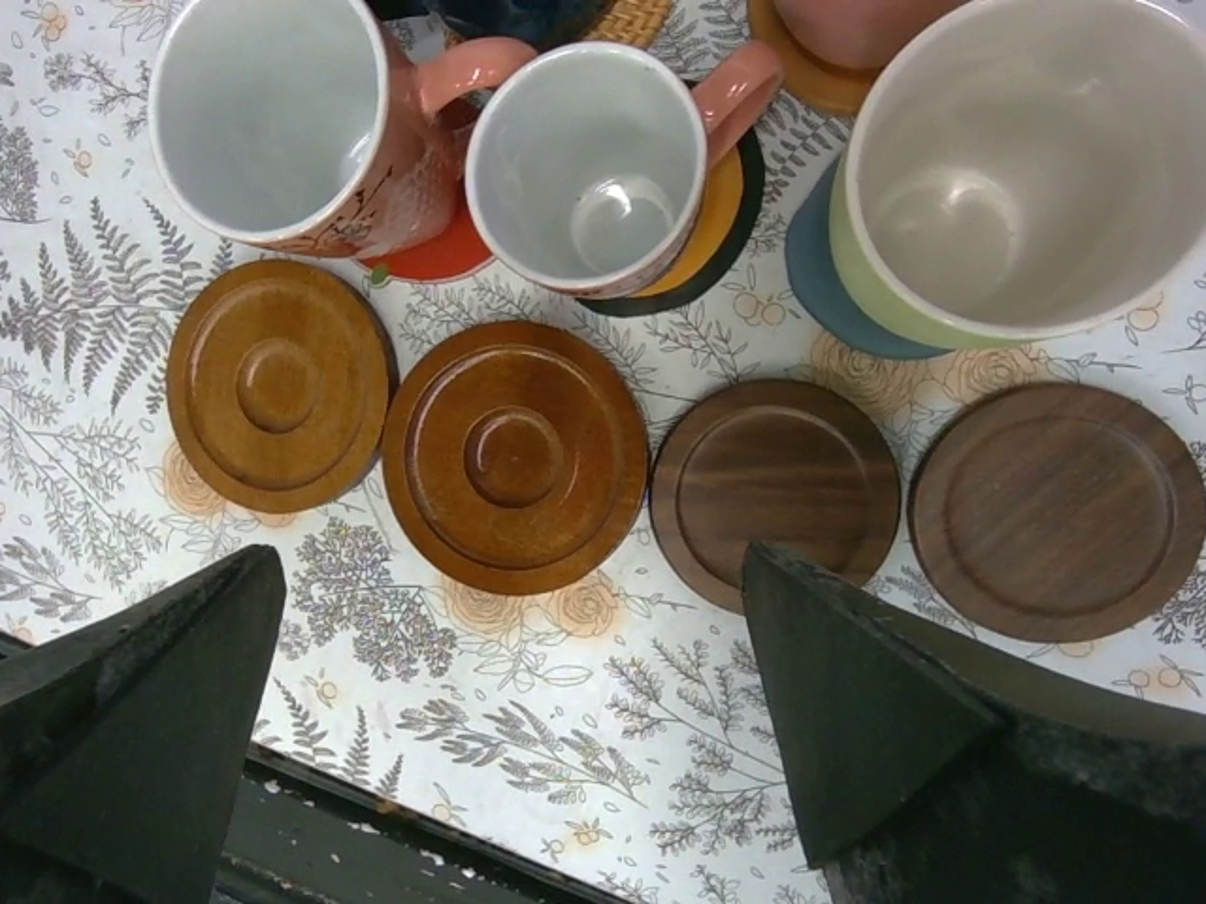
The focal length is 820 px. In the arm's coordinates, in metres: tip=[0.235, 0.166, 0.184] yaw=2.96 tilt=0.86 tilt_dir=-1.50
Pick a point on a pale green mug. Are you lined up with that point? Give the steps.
Pale green mug: pixel (1037, 183)
Where the gripper would land, going straight down: (641, 488)
Gap right in the image ≈ 0.126 m
Gap up in the image ≈ 0.099 m
Image right, in the arm's axes = (cos(yaw), sin(yaw)) = (cos(2.96), sin(2.96)) = (-0.984, 0.181)
Image up, in the arm's axes = (-sin(yaw), cos(yaw)) = (-0.181, -0.984)
Move = gap right × image right + gap up × image up = 0.126 × (-0.984, 0.181) + 0.099 × (-0.181, -0.984) = (-0.142, -0.075) m
Target = tip + move = (0.235, 0.166) + (-0.142, -0.075) = (0.093, 0.091) m
Length of the move = √((-0.142)² + (-0.075)²) = 0.161 m
Lined up (within 0.02 m)? 0.161 ≥ 0.02, so no
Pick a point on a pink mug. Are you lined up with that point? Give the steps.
Pink mug: pixel (309, 159)
Where the gripper would land, going straight down: (641, 488)
Gap right in the image ≈ -0.120 m
Gap up in the image ≈ 0.125 m
Image right, in the arm's axes = (cos(yaw), sin(yaw)) = (cos(2.96), sin(2.96)) = (-0.984, 0.181)
Image up, in the arm's axes = (-sin(yaw), cos(yaw)) = (-0.181, -0.984)
Move = gap right × image right + gap up × image up = -0.120 × (-0.984, 0.181) + 0.125 × (-0.181, -0.984) = (0.095, -0.145) m
Target = tip + move = (0.235, 0.166) + (0.095, -0.145) = (0.330, 0.021) m
Length of the move = √(0.095² + (-0.145)²) = 0.173 m
Lined up (within 0.02 m)? 0.173 ≥ 0.02, so no
